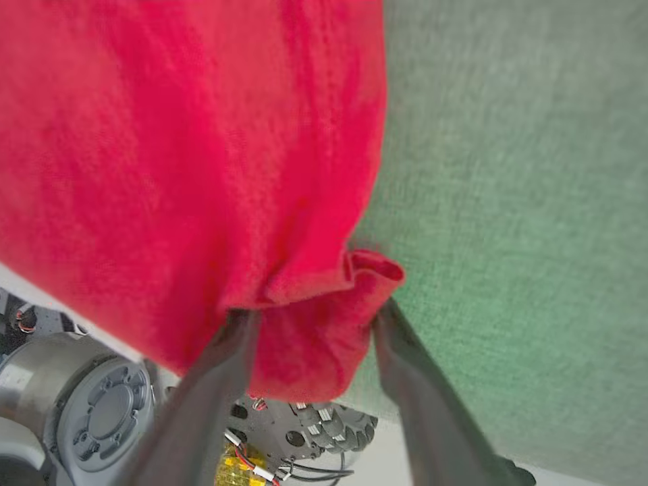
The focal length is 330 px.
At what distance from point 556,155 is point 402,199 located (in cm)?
3.9

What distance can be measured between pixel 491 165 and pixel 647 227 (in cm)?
4.2

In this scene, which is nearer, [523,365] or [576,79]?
[576,79]

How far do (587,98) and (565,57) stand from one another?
1.1 centimetres

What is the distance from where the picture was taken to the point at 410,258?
0.104m

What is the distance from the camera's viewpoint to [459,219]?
0.321ft

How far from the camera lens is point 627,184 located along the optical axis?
8.5 centimetres

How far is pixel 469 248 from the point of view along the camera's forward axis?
0.100 m

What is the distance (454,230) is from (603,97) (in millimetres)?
45

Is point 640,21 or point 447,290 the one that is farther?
point 447,290

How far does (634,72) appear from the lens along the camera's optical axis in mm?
77

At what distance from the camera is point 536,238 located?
9.5 cm

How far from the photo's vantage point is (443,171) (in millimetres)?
94

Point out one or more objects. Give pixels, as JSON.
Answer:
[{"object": "garment", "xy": [311, 350]}]

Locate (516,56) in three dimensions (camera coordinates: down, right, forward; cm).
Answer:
(-4.4, 4.5, 8.1)

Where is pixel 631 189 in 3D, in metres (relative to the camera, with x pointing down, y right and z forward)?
(-0.013, 0.077, 0.085)

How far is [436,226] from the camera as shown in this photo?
3.93 inches
